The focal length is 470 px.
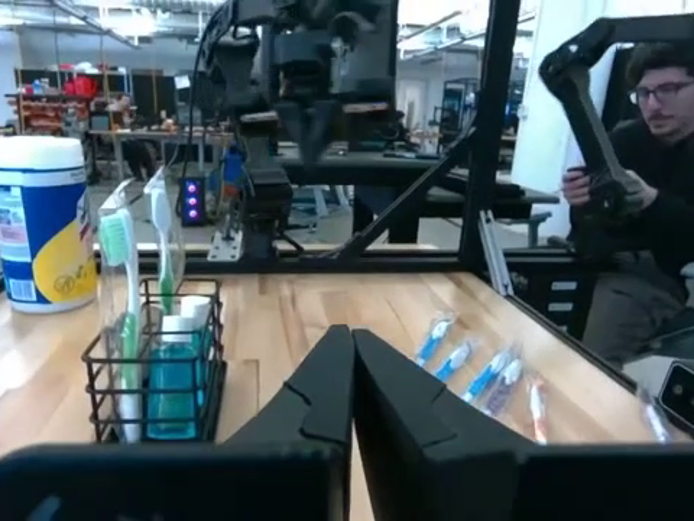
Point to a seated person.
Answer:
[665,188]

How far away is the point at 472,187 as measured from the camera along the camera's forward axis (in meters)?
0.79

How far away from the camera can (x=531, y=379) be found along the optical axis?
1.605 ft

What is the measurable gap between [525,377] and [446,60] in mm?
4213

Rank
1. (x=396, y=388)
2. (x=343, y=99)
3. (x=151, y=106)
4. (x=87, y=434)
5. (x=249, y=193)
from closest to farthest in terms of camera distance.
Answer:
1. (x=396, y=388)
2. (x=87, y=434)
3. (x=343, y=99)
4. (x=249, y=193)
5. (x=151, y=106)

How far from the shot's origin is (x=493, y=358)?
52.8 cm

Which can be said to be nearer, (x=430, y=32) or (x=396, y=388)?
(x=396, y=388)

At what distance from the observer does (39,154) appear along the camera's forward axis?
521 millimetres

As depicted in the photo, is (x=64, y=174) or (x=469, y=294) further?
(x=469, y=294)

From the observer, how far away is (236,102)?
1.816 ft

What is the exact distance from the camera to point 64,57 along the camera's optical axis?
13.376 feet

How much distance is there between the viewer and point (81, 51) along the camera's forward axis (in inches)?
161.99

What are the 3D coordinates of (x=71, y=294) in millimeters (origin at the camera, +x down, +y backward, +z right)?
(45, -591, -366)

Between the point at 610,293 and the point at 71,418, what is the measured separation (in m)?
1.14

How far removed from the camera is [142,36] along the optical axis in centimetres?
424.6

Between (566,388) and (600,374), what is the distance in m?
0.06

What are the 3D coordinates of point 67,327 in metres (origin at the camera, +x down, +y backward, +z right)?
(0.083, -0.550, -0.346)

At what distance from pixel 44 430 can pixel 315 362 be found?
1.317ft
